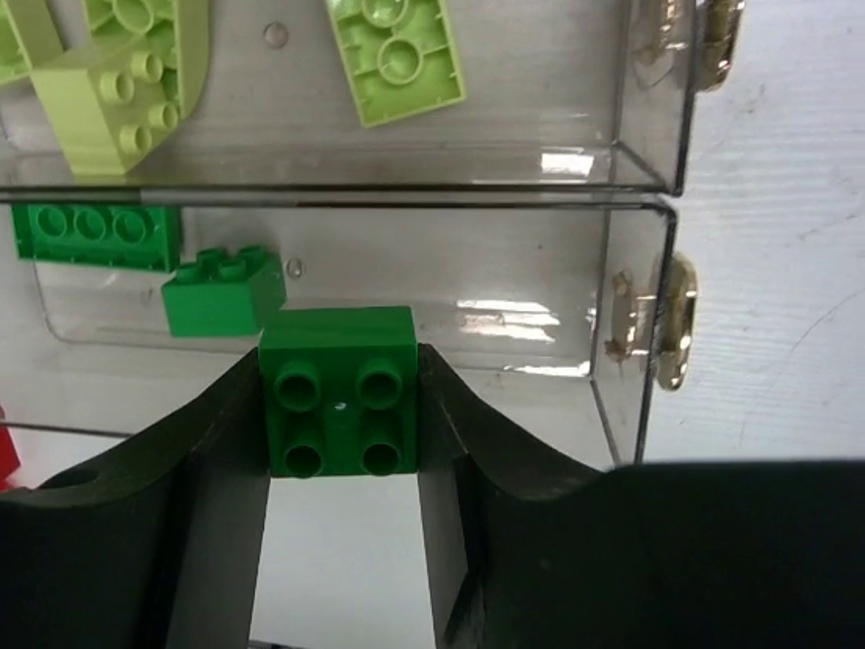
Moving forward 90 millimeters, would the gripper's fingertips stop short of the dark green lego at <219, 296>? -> No
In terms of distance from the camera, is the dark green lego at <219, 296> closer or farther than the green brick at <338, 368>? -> Farther
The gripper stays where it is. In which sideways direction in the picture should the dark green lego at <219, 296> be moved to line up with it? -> Right
